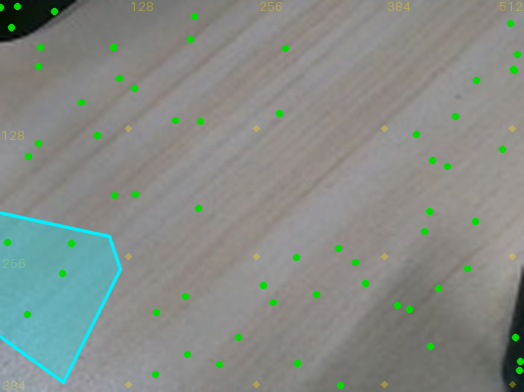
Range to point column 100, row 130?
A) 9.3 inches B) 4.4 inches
B
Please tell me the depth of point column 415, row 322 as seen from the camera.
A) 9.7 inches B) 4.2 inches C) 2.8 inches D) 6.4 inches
B
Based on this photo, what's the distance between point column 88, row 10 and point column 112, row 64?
0.6 inches
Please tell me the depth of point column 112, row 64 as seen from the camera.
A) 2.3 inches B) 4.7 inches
B
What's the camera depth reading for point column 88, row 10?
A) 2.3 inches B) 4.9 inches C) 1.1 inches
B
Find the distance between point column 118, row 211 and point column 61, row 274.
0.6 inches
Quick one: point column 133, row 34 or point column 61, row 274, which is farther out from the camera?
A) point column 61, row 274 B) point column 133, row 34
B
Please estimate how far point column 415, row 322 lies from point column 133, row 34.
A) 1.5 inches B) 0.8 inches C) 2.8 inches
C
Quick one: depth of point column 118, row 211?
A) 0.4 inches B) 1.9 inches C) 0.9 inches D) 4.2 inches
D
